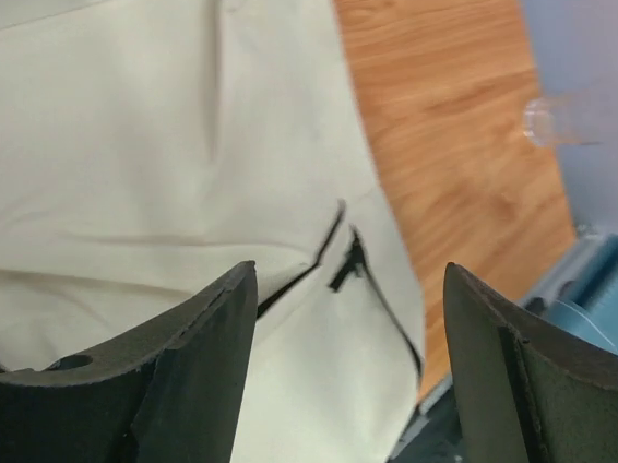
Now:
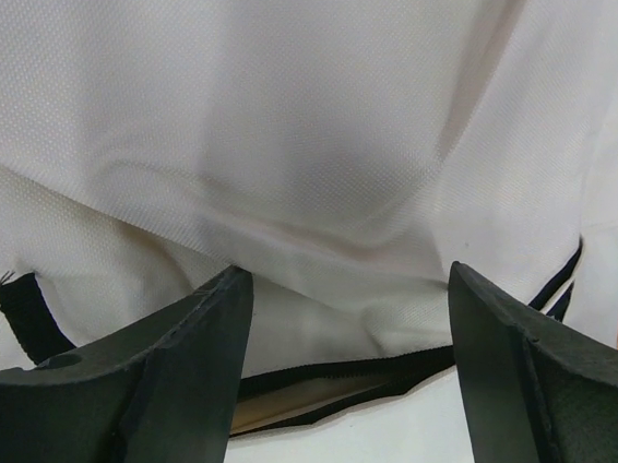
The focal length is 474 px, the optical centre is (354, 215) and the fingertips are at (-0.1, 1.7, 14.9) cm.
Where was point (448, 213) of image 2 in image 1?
[241, 201]
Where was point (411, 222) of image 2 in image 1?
[220, 212]
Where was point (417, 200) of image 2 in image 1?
[216, 197]
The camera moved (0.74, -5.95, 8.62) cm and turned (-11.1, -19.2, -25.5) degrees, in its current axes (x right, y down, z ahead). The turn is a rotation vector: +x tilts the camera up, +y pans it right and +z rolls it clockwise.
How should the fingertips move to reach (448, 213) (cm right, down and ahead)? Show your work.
Same point in image 1: (241, 201)
Lens distortion: small
With the camera's turn undone = (241, 201) rotated by (11.1, 19.2, 25.5) degrees = (434, 98)
Parallax in y = 98 - 213 = -115 px
Pixels from centre = 98 - 215 = -117 px
Depth = (focal length * move down - pixels from centre * move ahead) / parallax = (474 * (-5.95) - (-117) * 8.62) / (-115) = (-2820.3 - (-1008.54)) / (-115) = -1811.76 / (-115) = 15.8 cm
Right of the camera = (x - centre x) * depth / focal length = (448 - 354) * 15.8 / 474 = 3.1 cm
Down from the camera = (y - centre y) * depth / focal length = (213 - 215) * 15.8 / 474 = -0.1 cm
From the fingertips = (right, down, depth) - fingertips = (3.1, -0.1, 15.8) - (-0.1, 1.7, 14.9) = (3.2, -1.8, 0.9) cm
Would closing now pinch that exact spot? no
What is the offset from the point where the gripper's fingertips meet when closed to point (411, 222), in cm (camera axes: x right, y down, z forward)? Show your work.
Same point in image 1: (220, 212)
Lens distortion: small
With the camera's turn undone = (220, 212) rotated by (11.1, 19.2, 25.5) degrees = (411, 100)
Parallax in y = 100 - 222 = -122 px
Pixels from centre = 100 - 215 = -115 px
Depth = (focal length * move down - pixels from centre * move ahead) / parallax = (474 * (-5.95) - (-115) * 8.62) / (-122) = (-2820.3 - (-991.3)) / (-122) = -1829 / (-122) = 15.0 cm
Right of the camera = (x - centre x) * depth / focal length = (411 - 354) * 15.0 / 474 = 1.8 cm
Down from the camera = (y - centre y) * depth / focal length = (222 - 215) * 15.0 / 474 = 0.2 cm
From the fingertips = (right, down, depth) - fingertips = (1.8, 0.2, 15.0) - (-0.1, 1.7, 14.9) = (1.9, -1.5, 0.1) cm
Would closing now pinch that exact spot? maybe
